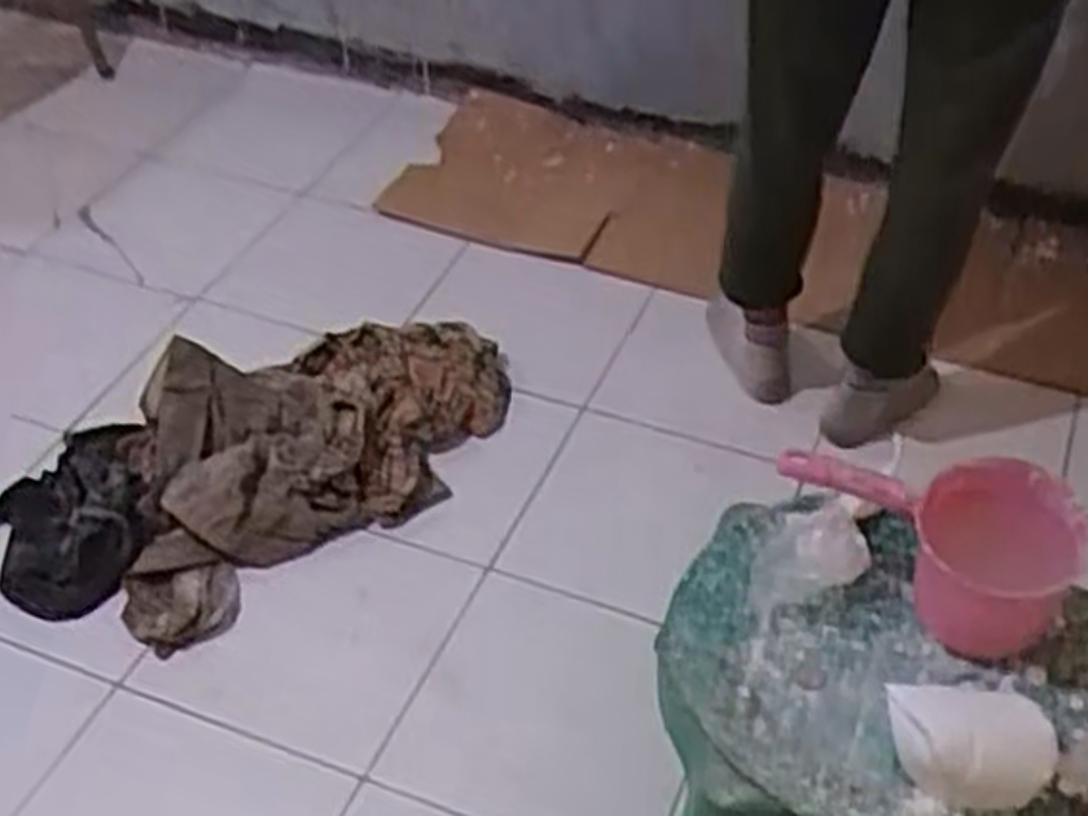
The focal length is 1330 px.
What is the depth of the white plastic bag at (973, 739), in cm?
104.4
